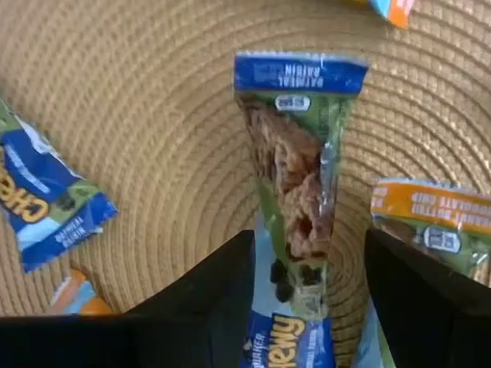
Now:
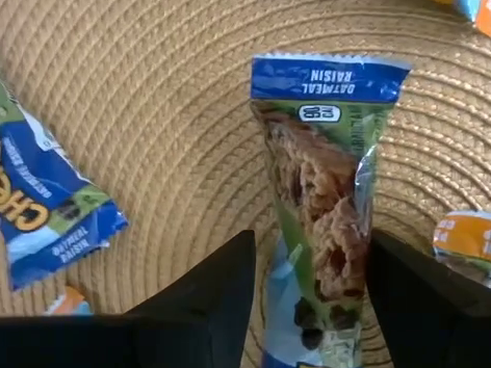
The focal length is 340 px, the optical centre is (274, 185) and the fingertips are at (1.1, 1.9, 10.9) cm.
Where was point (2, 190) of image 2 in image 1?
[8, 189]
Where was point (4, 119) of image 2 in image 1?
[4, 128]
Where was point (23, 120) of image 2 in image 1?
[21, 128]
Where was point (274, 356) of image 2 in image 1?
[253, 309]
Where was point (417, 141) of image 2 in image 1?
[355, 123]
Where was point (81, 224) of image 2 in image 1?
[77, 213]
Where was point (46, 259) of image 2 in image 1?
[50, 245]
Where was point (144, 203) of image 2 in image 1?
[129, 192]
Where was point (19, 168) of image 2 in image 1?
[20, 170]
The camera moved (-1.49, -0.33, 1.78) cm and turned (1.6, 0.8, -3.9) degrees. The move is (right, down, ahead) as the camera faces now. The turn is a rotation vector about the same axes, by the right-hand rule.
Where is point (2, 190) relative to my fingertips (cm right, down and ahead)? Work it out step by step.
Match in image 1: (8, 189)
Lens distortion: small
With the camera's turn undone = (8, 189) rotated by (-1.6, -0.8, 3.9) degrees = (0, 180)
Disparity in y = 180 - 190 = -10 px
Pixels from centre = 180 - 185 = -5 px
Depth = (focal length × move down - pixels from centre × move ahead) / disparity = (340 × (-0.33) - (-5) × 1.78) / (-10) = (-112.2 - (-8.9)) / (-10) = -103.3 / (-10) = 10.3 cm
Right of the camera ≈ -8.4 cm
Down from the camera ≈ 0.2 cm
From the fingertips = (right, down, depth) - fingertips = (-8.4, 0.2, 10.3) - (1.1, 1.9, 10.9) = (-9.5, -1.7, -0.6) cm
Between the fingers? no
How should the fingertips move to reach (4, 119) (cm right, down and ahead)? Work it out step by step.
Match in image 1: (4, 128)
Lens distortion: small
With the camera's turn undone = (4, 128) rotated by (-1.6, -0.8, 3.9) degrees = (2, 119)
Disparity in x = 2 - 4 = -2 px, too small to triangulate
Depth by eye ≈ 11.2 cm
Right of the camera = (x - centre x) × depth / focal length = (4 - 274) × 11.2 / 340 = -8.9 cm
Down from the camera = (y - centre y) × depth / focal length = (119 - 185) × 11.2 / 340 = -2.2 cm
From the fingertips = (right, down, depth) - fingertips = (-8.9, -2.2, 11.2) - (1.1, 1.9, 10.9) = (-10.0, -4.1, 0.3) cm
Between the fingers? no
